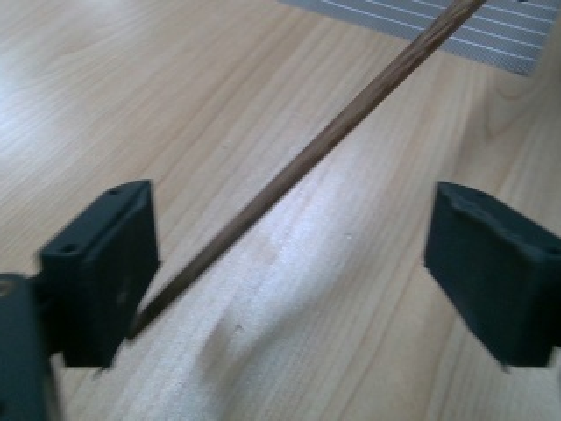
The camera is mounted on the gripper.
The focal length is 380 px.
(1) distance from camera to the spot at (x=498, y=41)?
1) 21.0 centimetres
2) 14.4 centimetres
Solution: 1
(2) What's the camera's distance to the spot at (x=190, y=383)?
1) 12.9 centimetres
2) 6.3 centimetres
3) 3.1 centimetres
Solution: 1
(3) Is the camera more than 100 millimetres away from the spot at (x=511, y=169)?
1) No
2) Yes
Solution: 2
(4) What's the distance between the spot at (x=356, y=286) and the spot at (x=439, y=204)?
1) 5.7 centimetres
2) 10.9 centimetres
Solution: 1
